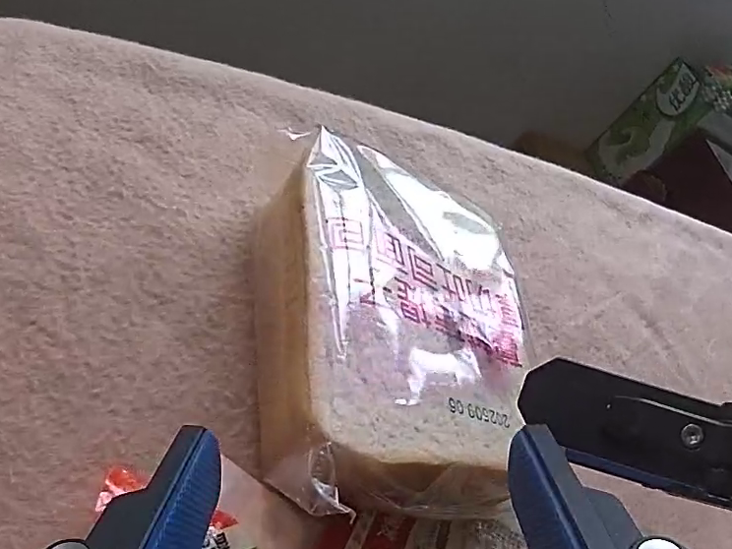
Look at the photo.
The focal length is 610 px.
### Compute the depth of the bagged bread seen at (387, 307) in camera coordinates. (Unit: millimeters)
The scene depth at the bagged bread seen at (387, 307) is 151 mm.

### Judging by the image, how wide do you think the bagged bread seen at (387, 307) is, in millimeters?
Measured across, the bagged bread seen at (387, 307) comes to 82 mm.

